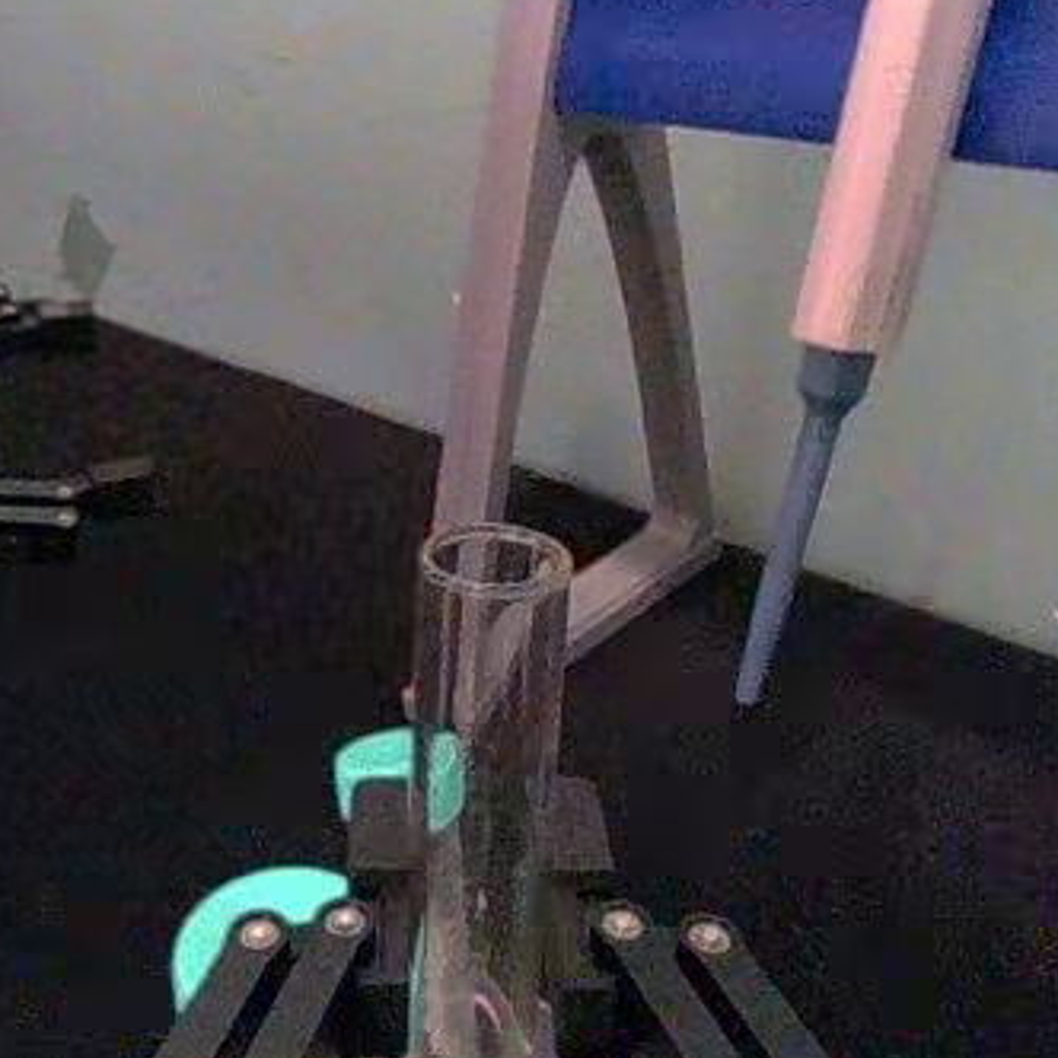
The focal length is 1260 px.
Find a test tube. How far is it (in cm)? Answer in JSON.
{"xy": [492, 782], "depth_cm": 13.8}
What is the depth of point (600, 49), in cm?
36.6
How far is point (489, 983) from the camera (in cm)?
14.3
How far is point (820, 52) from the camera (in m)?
0.318
